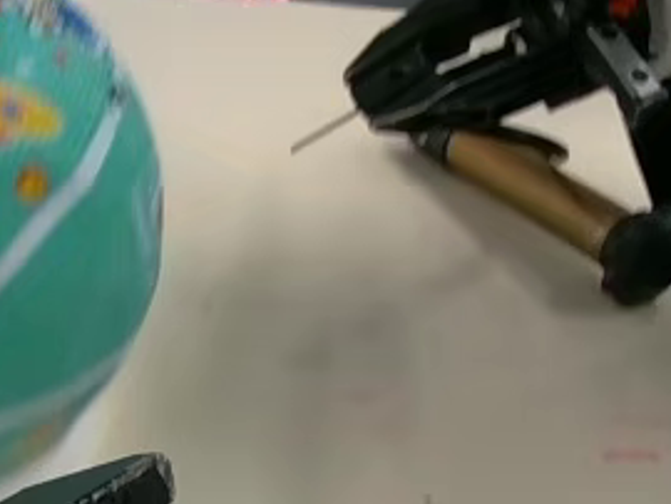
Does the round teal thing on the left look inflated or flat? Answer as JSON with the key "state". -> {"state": "inflated"}
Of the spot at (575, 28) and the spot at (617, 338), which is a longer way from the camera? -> That would be the spot at (617, 338).
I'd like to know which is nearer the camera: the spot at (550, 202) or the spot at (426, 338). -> It's the spot at (426, 338).
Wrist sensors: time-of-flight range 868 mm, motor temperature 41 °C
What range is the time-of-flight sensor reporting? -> The time-of-flight sensor is reporting a range of 868 mm.
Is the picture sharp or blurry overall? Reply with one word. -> Blurry
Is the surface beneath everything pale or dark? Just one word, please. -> Pale
